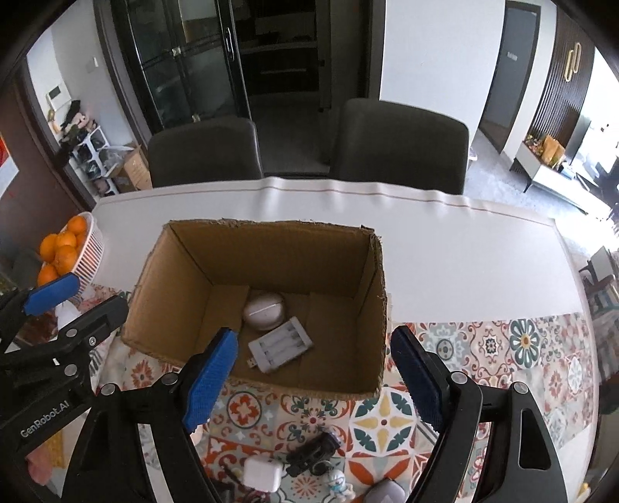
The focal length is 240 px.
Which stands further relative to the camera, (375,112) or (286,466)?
(375,112)

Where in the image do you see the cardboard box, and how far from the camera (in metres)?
(185, 279), 0.281 metres

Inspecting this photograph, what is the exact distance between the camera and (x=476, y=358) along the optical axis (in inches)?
10.99

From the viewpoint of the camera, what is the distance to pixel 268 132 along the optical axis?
6.458 feet

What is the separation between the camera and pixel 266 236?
234 millimetres

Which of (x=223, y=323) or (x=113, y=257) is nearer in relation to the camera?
(x=223, y=323)

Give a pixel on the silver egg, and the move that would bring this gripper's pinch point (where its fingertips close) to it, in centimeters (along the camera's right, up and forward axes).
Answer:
(264, 309), offset (-6.5, -2.0, 17.7)

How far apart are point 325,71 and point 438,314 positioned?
1405 mm

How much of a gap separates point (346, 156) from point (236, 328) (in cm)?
52.3

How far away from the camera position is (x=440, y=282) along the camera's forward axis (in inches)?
13.77

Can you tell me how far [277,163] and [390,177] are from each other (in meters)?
1.30

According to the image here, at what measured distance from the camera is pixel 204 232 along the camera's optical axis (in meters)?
0.24

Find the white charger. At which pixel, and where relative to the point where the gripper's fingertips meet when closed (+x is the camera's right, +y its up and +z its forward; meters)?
(280, 344), offset (-0.042, -0.061, 0.159)

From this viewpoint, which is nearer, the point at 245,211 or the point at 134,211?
the point at 245,211

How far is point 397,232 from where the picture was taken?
0.40m

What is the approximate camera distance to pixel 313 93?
2552mm

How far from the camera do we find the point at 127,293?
361mm

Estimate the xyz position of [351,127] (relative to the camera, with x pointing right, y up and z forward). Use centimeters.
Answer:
(10.2, 36.7, 54.9)

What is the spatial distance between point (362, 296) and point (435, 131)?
1.738ft

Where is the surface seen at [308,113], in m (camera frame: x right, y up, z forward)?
(-0.053, 1.629, 2.167)
